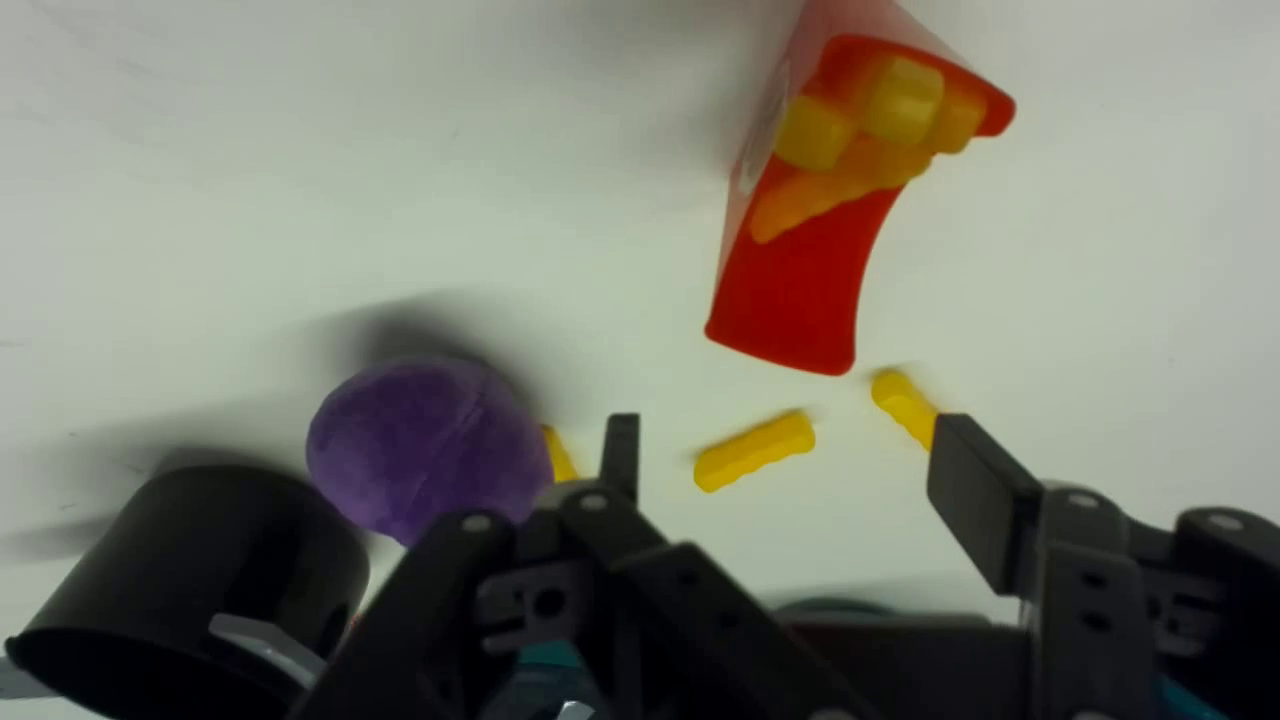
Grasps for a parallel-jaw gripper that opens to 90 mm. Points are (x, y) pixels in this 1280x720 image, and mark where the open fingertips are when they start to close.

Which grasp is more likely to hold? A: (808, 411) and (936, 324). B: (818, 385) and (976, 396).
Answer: B

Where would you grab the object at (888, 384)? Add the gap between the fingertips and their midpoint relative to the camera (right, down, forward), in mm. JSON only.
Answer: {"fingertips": [[866, 416], [943, 372]], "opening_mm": 34, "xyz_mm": [99, 12, 279]}

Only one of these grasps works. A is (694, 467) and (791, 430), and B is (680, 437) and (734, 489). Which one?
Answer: B

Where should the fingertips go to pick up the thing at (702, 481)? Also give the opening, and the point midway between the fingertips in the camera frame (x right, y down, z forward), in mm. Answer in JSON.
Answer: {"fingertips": [[728, 422], [770, 469]], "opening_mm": 35, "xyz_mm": [44, 35, 304]}

